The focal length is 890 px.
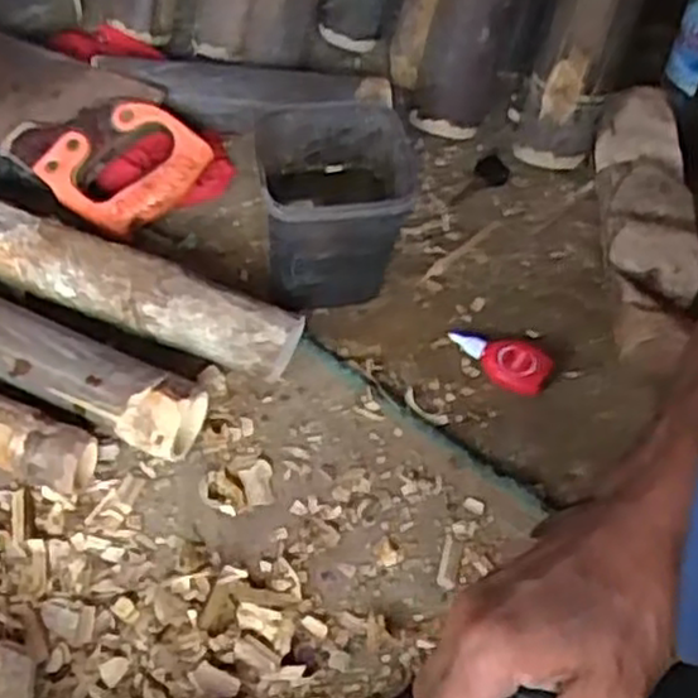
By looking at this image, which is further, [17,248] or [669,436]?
[17,248]

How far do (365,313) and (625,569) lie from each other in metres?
0.393

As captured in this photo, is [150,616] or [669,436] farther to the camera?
[150,616]

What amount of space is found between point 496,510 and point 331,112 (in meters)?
0.317

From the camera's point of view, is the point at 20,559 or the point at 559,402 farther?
the point at 559,402

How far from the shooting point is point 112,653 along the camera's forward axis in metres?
0.525

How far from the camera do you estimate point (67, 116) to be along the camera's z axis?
0.764m

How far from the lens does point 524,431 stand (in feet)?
2.213

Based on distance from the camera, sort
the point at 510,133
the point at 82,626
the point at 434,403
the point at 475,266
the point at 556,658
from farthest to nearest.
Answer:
the point at 510,133 > the point at 475,266 > the point at 434,403 > the point at 82,626 > the point at 556,658

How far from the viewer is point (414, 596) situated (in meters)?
0.578

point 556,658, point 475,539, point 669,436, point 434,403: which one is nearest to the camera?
point 556,658

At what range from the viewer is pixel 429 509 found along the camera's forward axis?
2.029 feet

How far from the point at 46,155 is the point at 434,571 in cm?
45.8

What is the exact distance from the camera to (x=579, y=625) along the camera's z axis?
1.171ft

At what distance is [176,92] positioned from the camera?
0.785 metres

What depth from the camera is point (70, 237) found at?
0.668 metres

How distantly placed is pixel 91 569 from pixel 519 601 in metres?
0.308

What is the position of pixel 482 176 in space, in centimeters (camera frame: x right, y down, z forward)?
(12.0, -15.6, 83.7)

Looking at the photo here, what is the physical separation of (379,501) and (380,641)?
102mm

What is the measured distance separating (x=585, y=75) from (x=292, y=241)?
0.313 m

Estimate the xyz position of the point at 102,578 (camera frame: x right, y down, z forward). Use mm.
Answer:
(-159, 148, 557)

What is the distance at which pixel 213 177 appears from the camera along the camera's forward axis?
2.605 feet

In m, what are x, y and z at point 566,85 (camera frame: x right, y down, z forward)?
(0.181, -0.221, 0.790)
